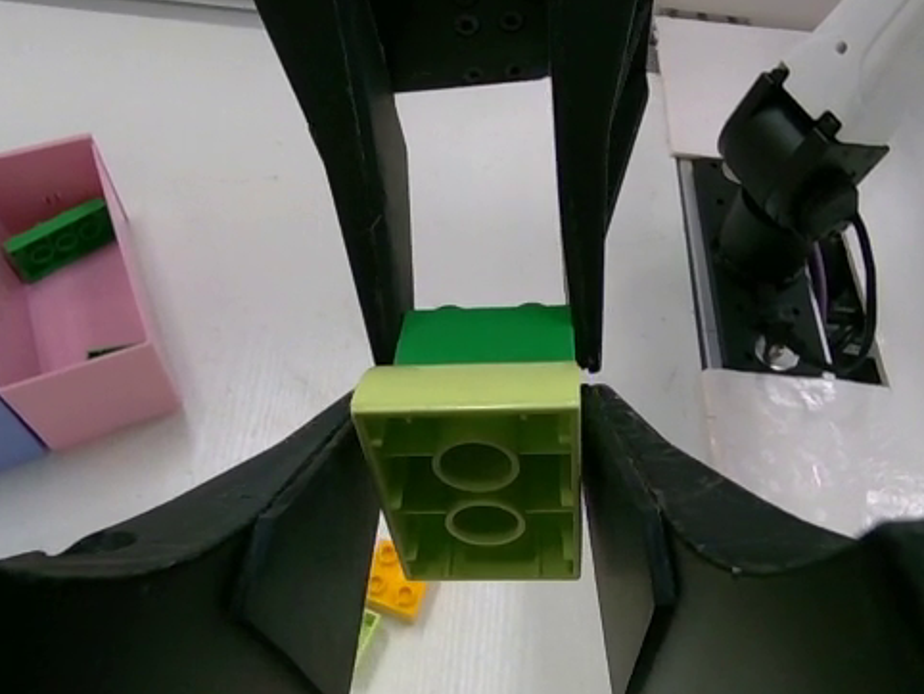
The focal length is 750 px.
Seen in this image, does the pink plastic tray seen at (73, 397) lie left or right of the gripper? Left.
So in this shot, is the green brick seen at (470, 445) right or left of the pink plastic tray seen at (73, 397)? Right.
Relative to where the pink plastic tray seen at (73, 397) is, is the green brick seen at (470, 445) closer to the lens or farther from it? Closer.
